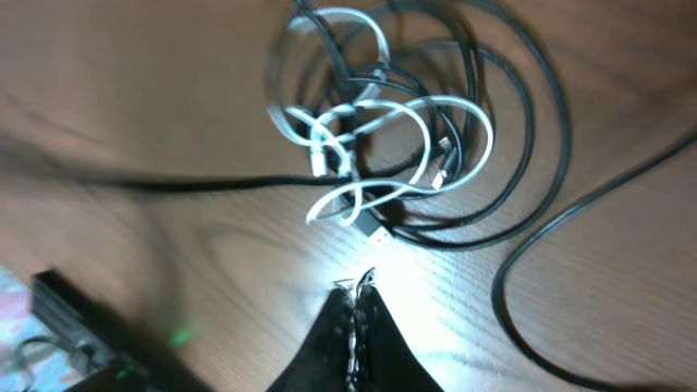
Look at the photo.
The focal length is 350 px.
Which has the larger distance to the camera, the surface at (181, 99) or the surface at (569, 337)? Answer: The surface at (181, 99) lies farther out.
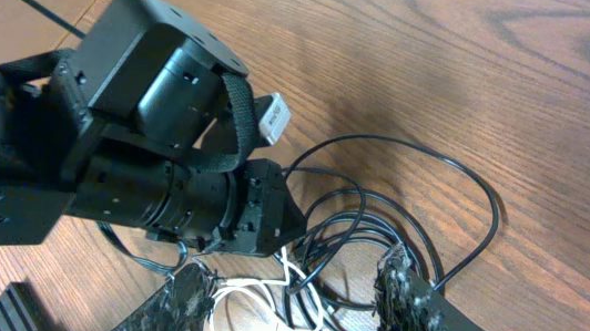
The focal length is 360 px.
Which has the larger distance to the camera, the surface at (205, 85) or the surface at (388, 188)? Answer: The surface at (388, 188) lies farther out.
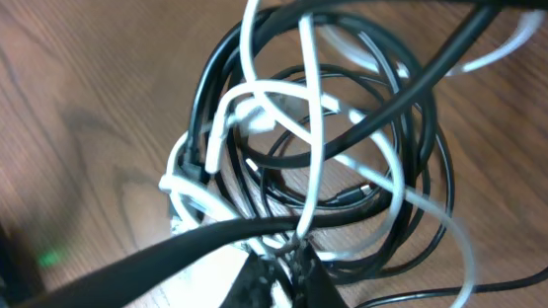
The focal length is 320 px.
Which has the larger distance to the camera, the surface at (47, 241) or the surface at (541, 220)? Answer: The surface at (47, 241) lies farther out.
